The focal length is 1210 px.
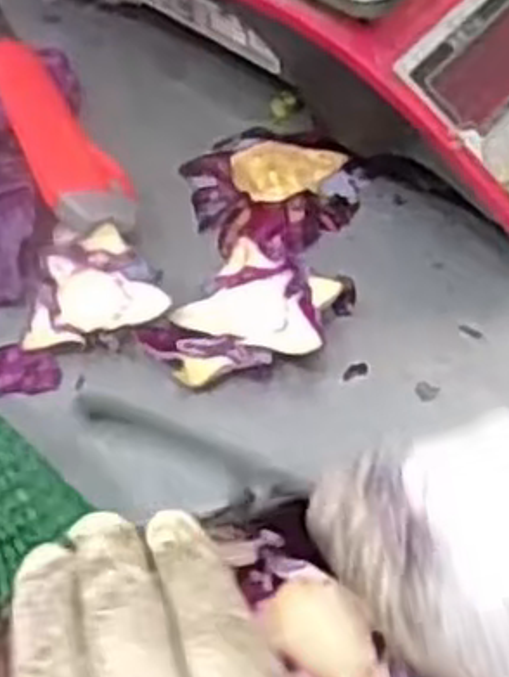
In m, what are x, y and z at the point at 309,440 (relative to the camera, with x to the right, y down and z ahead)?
(0.021, 0.040, 0.474)

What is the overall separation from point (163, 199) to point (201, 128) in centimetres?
4.5

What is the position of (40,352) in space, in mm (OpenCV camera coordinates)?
(-88, 6, 500)

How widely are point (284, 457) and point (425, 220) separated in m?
0.138

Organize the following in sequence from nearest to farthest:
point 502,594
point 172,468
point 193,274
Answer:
point 502,594 < point 172,468 < point 193,274

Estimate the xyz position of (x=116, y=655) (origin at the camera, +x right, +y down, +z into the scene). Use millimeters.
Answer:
(-30, 68, 263)

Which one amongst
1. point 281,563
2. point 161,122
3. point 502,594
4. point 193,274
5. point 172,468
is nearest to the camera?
point 502,594

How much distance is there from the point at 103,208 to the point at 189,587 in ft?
0.884

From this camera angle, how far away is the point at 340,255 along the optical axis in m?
0.529

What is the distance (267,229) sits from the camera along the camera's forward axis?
0.532 metres

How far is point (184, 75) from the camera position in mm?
592

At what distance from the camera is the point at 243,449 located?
0.471 metres

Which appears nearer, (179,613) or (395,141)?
(179,613)

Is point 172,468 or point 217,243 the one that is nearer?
point 172,468

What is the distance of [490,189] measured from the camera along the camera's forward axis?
0.494 m

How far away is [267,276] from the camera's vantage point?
510 millimetres

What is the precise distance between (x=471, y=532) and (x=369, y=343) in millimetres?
221

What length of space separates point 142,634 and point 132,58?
39.5 centimetres

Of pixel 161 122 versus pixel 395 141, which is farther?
pixel 161 122

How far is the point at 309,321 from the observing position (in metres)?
0.491

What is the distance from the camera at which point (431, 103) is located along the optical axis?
0.492m

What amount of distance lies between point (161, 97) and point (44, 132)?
70 mm

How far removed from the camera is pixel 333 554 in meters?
0.318
